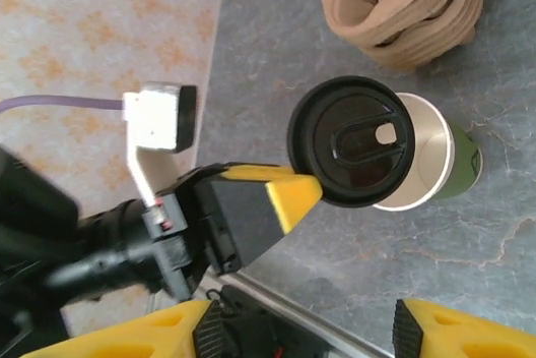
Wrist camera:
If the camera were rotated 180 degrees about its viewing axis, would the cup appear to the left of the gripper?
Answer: Yes
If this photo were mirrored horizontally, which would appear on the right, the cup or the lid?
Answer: The lid
